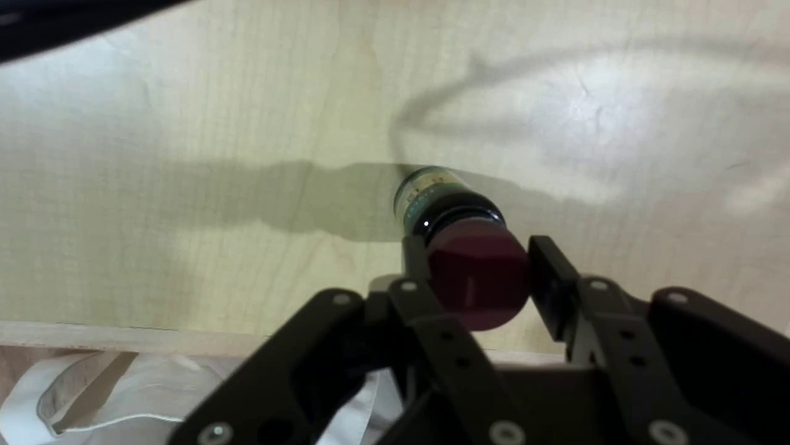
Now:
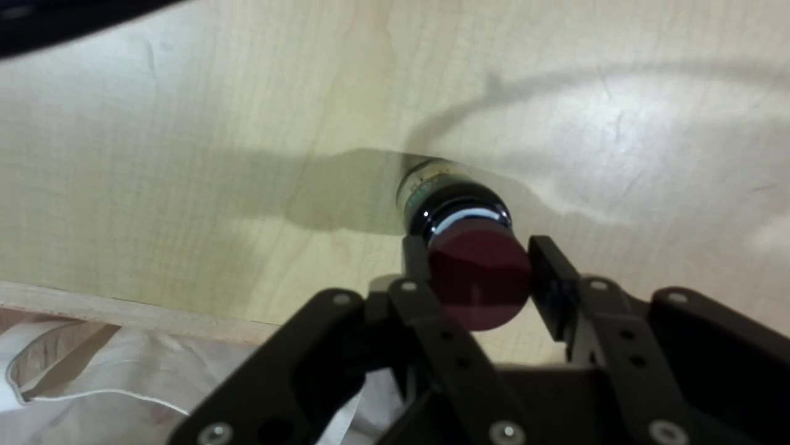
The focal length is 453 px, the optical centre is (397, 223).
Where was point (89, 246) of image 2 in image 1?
[103, 280]
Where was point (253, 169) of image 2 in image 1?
[255, 192]
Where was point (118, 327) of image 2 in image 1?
[136, 354]
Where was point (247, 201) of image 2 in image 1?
[252, 223]
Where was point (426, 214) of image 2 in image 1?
[426, 224]
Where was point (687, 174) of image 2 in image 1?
[665, 159]
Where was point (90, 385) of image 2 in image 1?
[117, 413]
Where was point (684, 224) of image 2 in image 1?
[667, 206]
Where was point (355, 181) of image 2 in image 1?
[353, 195]
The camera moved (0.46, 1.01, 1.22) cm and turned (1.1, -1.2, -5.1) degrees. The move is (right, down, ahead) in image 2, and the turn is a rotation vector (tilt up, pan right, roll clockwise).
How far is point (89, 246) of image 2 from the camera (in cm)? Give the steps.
Match in image 1: (103, 280)
Lens distortion: small
With the camera's turn undone = (103, 280) rotated by (-1.1, 1.2, 5.1) degrees = (112, 262)
Parallax in x = 112 - 89 = 23 px
Pixels from centre = 112 - 397 = -285 px
Depth = (focal length · move right - pixels from centre · move ahead) / parallax = (453 · 0.46 - (-285) · 1.22) / 23 = (208.38 - (-347.7)) / 23 = 556.08 / 23 = 24.2 cm
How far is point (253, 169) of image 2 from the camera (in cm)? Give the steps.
Match in image 1: (255, 192)
Lens distortion: small
With the camera's turn undone = (255, 192) rotated by (-1.1, 1.2, 5.1) degrees = (268, 189)
Parallax in y = 189 - 169 = 20 px
Pixels from centre = 189 - 223 = -34 px
Depth = (focal length · move down - pixels from centre · move ahead) / parallax = (453 · 1.01 - (-34) · 1.22) / 20 = (457.53 - (-41.48)) / 20 = 499.01 / 20 = 25.0 cm
